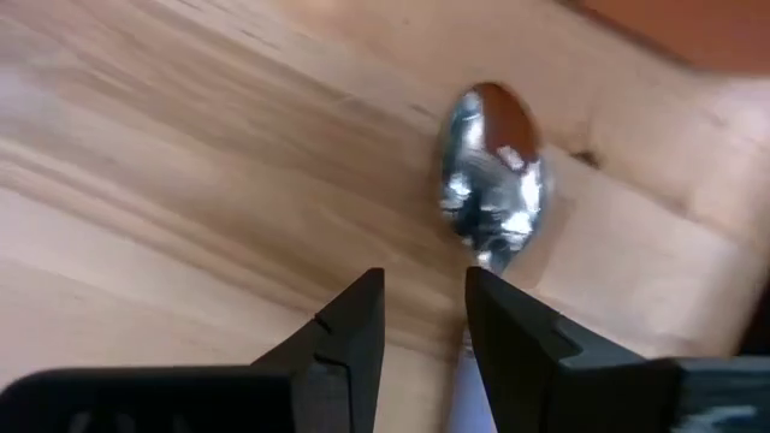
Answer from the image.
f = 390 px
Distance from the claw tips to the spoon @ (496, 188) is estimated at 4 cm.
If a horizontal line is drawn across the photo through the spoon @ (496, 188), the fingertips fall below it.
